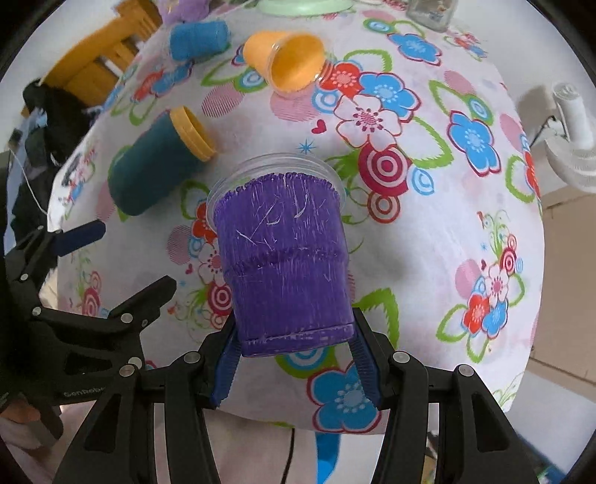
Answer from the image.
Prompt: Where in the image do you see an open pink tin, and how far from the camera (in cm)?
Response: Open pink tin not visible

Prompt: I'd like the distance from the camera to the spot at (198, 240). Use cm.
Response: 19.8

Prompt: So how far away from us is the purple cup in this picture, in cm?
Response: 8.6

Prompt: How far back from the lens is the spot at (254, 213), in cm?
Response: 8.8

